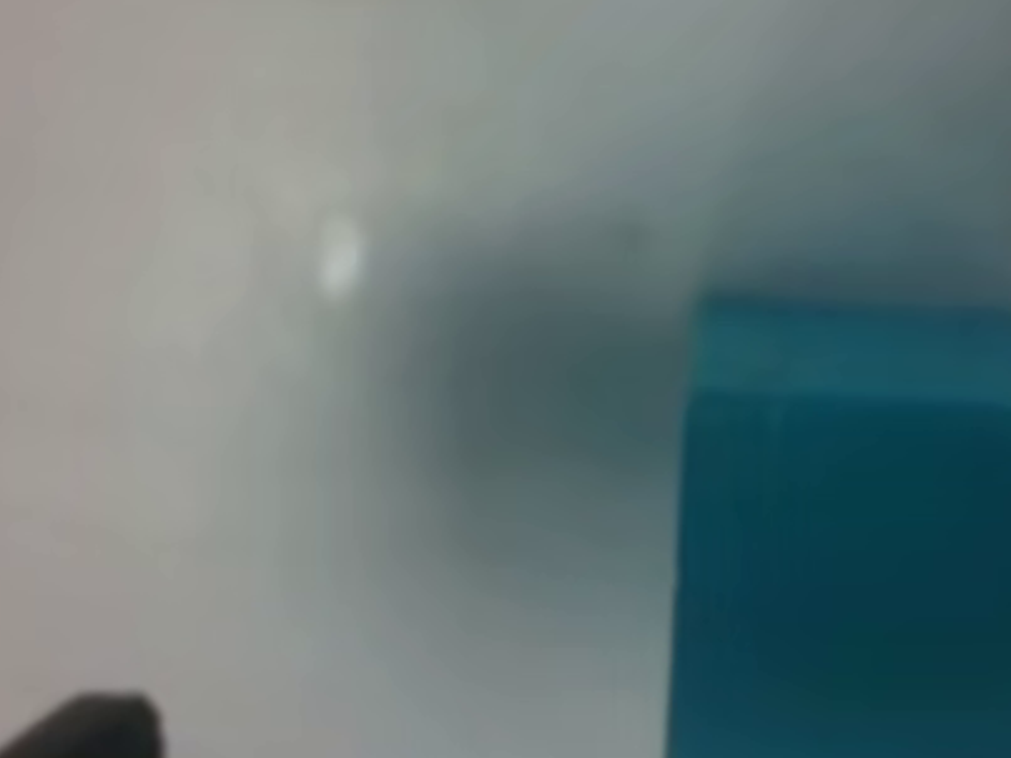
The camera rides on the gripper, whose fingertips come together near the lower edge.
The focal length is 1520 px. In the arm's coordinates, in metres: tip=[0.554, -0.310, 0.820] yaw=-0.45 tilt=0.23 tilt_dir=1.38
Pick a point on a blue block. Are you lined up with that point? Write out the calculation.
Blue block: at (909, 478)
Spot straight below the gripper: (715, 675)
Error right in the image ~ 0.017 m
Error up in the image ~ 0.018 m
Image right, in the arm's axes = (cos(yaw), sin(yaw)) = (cos(-0.45), sin(-0.45)) = (0.900, -0.435)
Image up, in the arm's axes = (-sin(yaw), cos(yaw)) = (0.435, 0.900)
Move = error right * image right + error up * image up = 0.017 * (0.900, -0.435) + 0.018 * (0.435, 0.900) = (0.023, 0.009) m
Goal = tip + move = (0.554, -0.310) + (0.023, 0.009) = (0.577, -0.301) m
Length of the move = sqrt(0.023**2 + 0.009**2) = 0.025 m
Lined up (within 0.02 m)? 0.025 >= 0.02, so no
